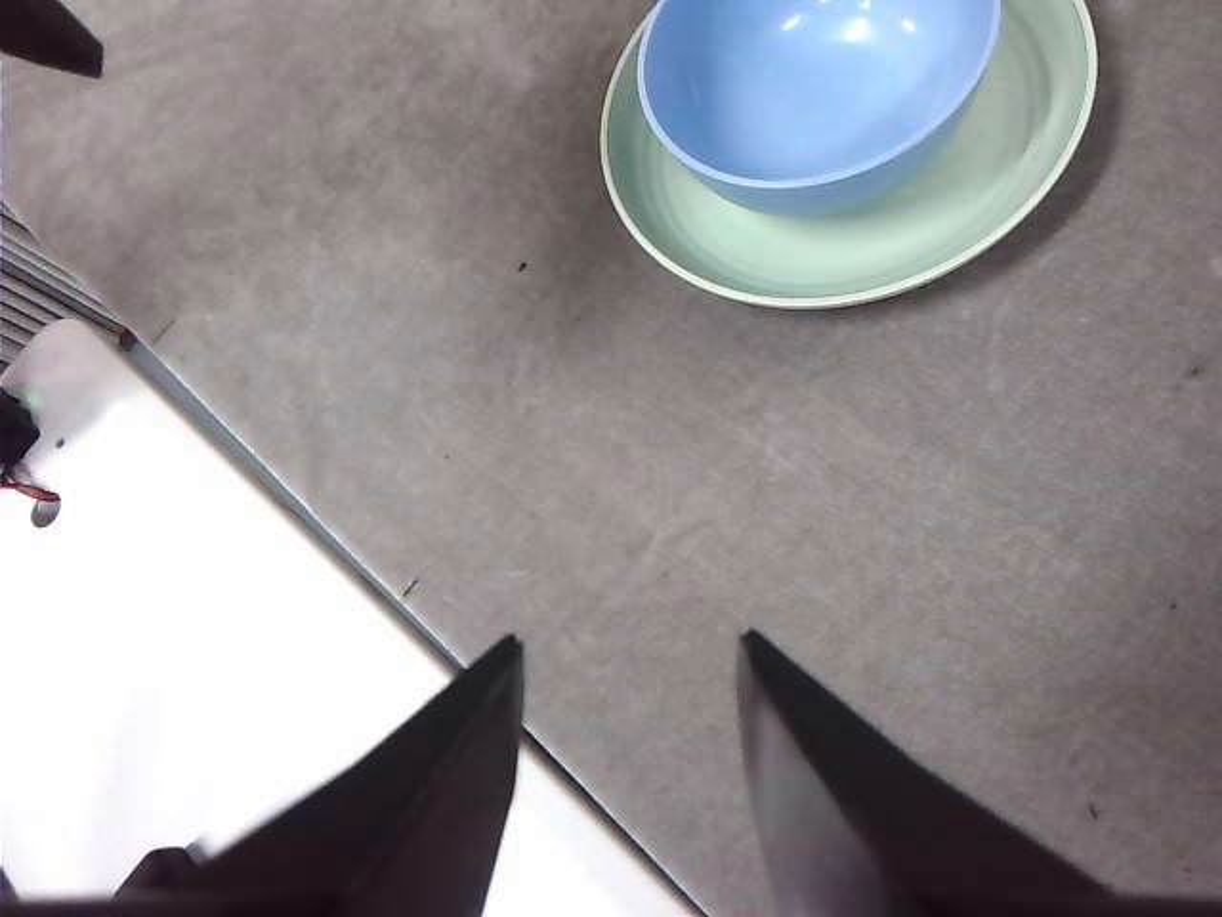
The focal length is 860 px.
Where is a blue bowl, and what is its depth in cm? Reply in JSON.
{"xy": [804, 106], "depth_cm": 38.2}
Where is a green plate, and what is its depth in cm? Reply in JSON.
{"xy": [1012, 148], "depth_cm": 34.3}
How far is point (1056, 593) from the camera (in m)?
0.294
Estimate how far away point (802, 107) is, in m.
0.382
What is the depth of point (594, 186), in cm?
41.1
